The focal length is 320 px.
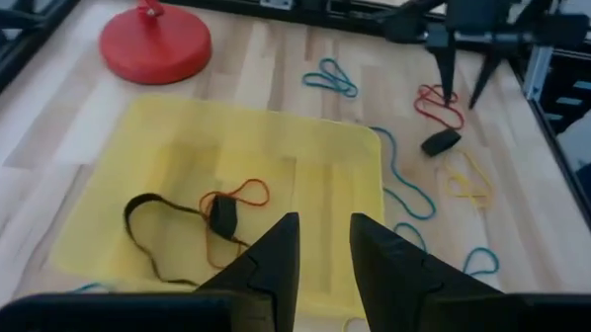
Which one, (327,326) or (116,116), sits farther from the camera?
(116,116)

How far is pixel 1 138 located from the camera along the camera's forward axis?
349mm

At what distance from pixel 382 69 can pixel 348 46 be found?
2.77 inches

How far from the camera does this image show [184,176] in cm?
35.0

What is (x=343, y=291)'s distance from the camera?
0.994ft

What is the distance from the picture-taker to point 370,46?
533 millimetres

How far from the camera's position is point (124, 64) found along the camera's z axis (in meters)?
0.406

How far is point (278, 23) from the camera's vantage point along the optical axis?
53.7 cm

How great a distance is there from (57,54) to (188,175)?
270 mm

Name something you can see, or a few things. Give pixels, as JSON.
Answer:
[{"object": "black band", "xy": [148, 235]}, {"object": "orange band", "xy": [238, 196]}]

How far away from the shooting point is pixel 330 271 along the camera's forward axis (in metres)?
0.313

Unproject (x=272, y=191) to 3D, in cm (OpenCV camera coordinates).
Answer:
(-2.6, 2.8, 35.4)

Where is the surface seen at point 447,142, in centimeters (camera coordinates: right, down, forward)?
(19.6, -3.0, 41.1)

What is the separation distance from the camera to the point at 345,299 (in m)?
0.299

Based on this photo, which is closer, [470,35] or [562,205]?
[470,35]

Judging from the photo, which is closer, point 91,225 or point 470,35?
point 91,225

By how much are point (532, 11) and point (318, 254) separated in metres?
0.523

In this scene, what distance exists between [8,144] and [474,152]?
0.559 meters
